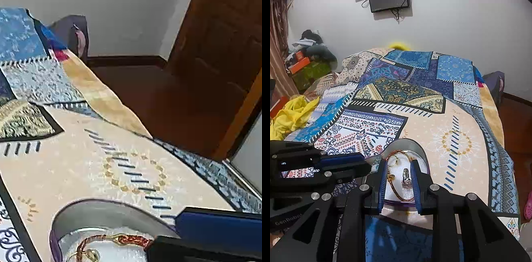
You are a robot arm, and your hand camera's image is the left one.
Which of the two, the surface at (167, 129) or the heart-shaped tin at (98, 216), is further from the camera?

surface at (167, 129)

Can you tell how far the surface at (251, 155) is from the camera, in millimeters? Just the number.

1239

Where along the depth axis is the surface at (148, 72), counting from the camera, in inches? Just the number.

85.6

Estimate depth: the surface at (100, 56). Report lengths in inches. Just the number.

76.6

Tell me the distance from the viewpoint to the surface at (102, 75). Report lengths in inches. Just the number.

75.0

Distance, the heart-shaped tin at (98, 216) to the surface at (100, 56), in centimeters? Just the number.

184.8

